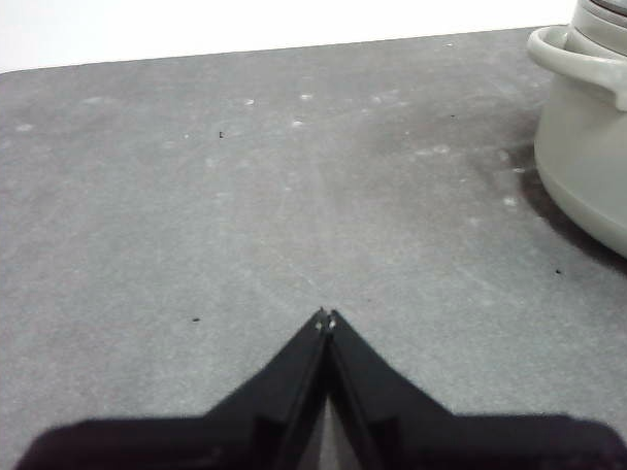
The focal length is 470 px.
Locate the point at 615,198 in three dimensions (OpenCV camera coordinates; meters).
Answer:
(0.167, -0.020, 0.255)

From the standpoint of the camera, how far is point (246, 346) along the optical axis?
255mm

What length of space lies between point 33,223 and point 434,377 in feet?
1.018

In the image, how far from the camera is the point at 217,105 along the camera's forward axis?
0.528 metres

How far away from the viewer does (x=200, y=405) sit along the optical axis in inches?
9.04

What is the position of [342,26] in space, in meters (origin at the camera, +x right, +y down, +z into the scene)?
(0.044, -0.309, 0.691)

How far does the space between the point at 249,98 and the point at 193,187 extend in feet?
0.631

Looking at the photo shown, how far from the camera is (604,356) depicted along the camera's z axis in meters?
0.236

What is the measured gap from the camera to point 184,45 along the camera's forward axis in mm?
679

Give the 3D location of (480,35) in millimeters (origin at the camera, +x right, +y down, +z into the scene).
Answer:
(246, -295, 686)

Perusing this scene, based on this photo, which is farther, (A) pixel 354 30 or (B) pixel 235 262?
(A) pixel 354 30

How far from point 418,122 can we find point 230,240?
244mm

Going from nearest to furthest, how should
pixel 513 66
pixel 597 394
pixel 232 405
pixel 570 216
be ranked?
1. pixel 232 405
2. pixel 597 394
3. pixel 570 216
4. pixel 513 66

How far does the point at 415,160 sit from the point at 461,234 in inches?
4.26

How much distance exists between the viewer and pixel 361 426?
0.256 ft

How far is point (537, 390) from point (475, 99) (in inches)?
14.24

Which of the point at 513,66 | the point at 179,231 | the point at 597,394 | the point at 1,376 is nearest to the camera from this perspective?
the point at 597,394

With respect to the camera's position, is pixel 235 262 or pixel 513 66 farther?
pixel 513 66

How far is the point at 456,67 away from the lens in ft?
1.923

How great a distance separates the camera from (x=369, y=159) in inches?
16.24

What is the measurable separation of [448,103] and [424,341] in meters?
0.329

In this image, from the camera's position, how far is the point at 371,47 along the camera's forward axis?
671 millimetres
